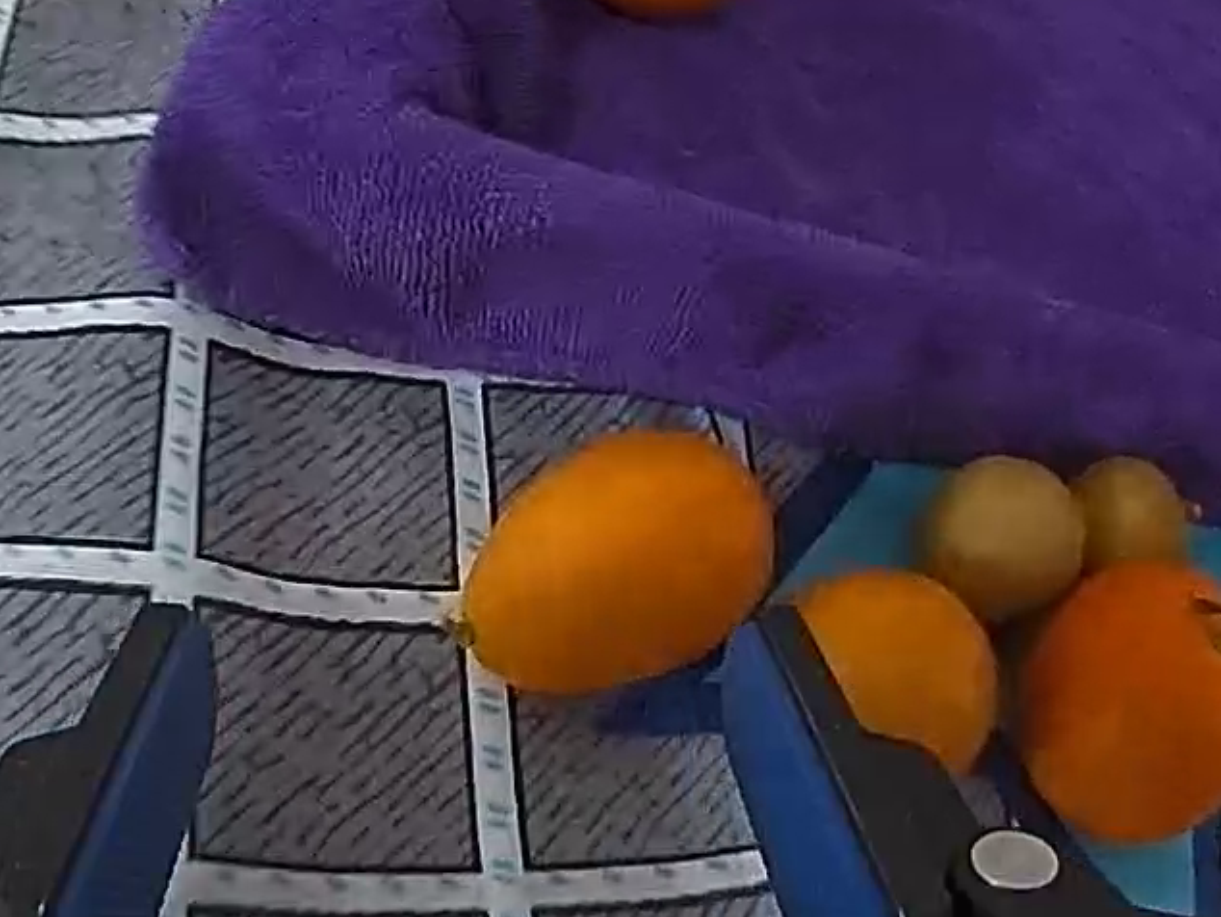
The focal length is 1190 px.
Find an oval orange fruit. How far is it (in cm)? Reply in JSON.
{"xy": [634, 553], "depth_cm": 13.9}
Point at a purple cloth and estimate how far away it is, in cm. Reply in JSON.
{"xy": [975, 180], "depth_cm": 22.9}
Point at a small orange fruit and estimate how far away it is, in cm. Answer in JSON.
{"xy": [900, 640], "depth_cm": 13.8}
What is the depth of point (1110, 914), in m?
0.067
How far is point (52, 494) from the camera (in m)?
0.149
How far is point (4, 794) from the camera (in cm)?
8.3
